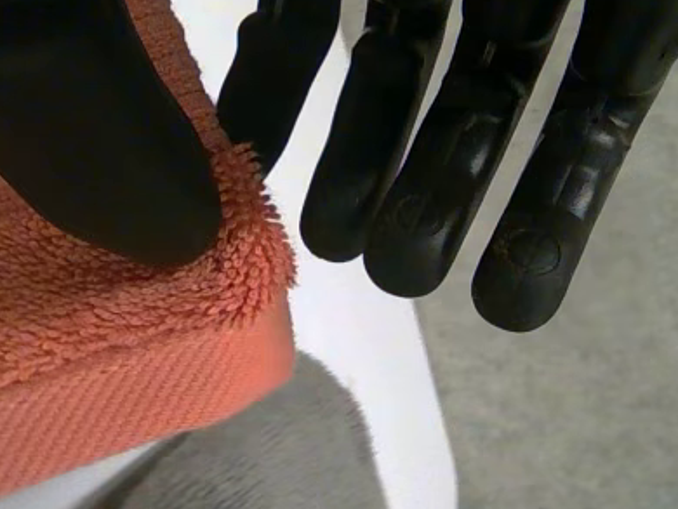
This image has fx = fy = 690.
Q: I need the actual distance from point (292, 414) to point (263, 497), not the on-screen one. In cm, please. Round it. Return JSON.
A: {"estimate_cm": 6}
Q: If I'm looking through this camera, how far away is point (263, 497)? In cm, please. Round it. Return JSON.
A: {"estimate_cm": 21}
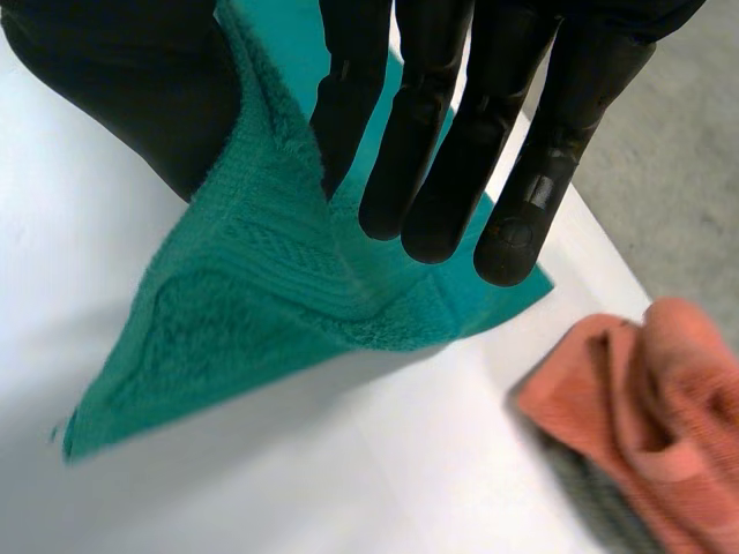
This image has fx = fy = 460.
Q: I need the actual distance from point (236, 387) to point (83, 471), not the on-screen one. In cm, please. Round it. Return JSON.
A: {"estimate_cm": 6}
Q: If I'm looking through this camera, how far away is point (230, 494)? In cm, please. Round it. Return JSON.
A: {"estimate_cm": 18}
